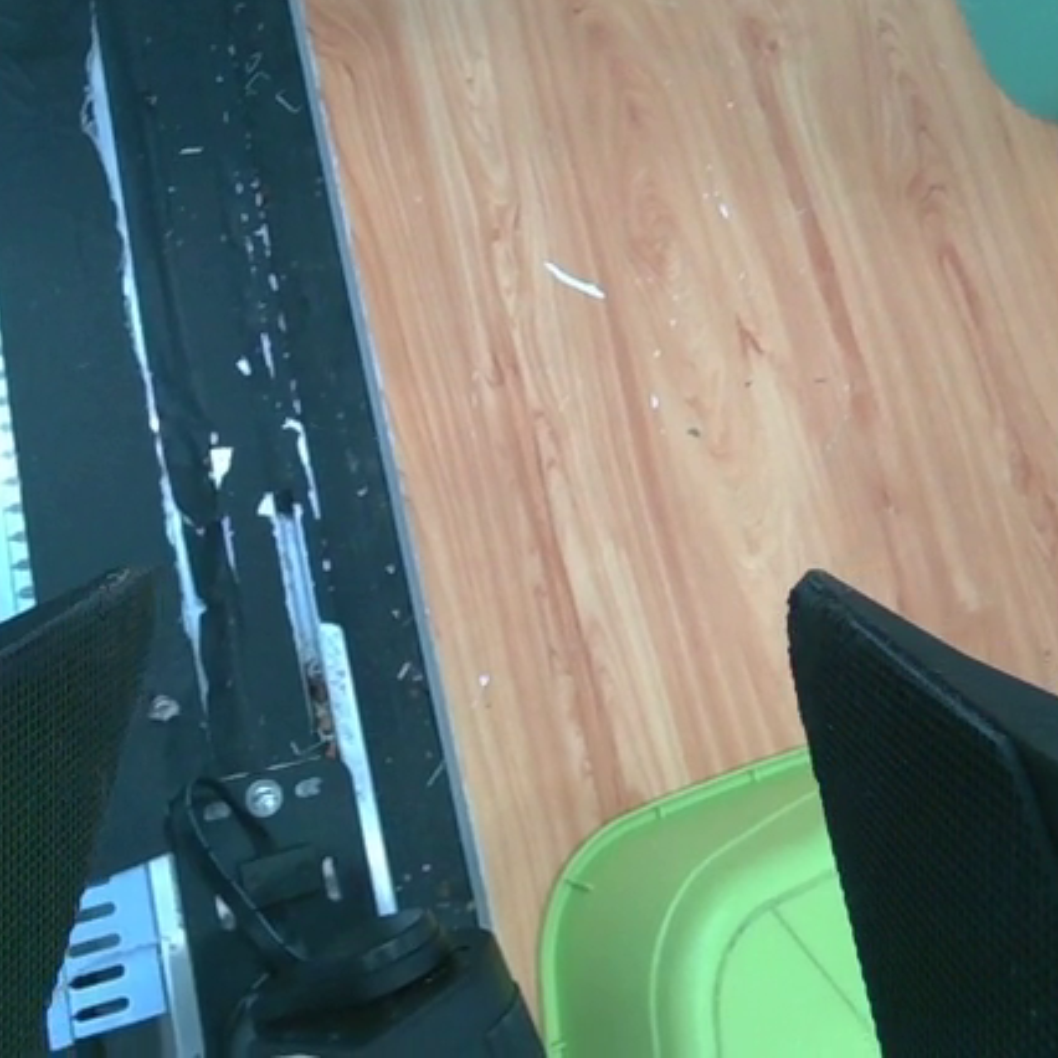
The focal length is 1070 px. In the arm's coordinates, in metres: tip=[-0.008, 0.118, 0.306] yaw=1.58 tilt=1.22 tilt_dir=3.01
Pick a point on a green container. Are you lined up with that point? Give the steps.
Green container: pixel (699, 944)
Spot straight below the gripper: (219, 734)
Error right in the picture ≈ 0.164 m
Error up in the picture ≈ -0.074 m
Picture right, in the arm's axes = (cos(yaw), sin(yaw)) = (cos(1.58), sin(1.58)) = (-0.009, 1.000)
Picture up, in the arm's axes = (-sin(yaw), cos(yaw)) = (-1.000, -0.009)
Move = error right × picture right + error up × picture up = 0.164 × (-0.009, 1.000) + (-0.074) × (-1.000, -0.009) = (0.073, 0.165) m
Target = tip + move = (-0.008, 0.118) + (0.073, 0.165) = (0.065, 0.283) m
Distance to move = √(0.073² + 0.165²) = 0.180 m
Lined up (within 0.02 m)? 0.180 ≥ 0.02, so no
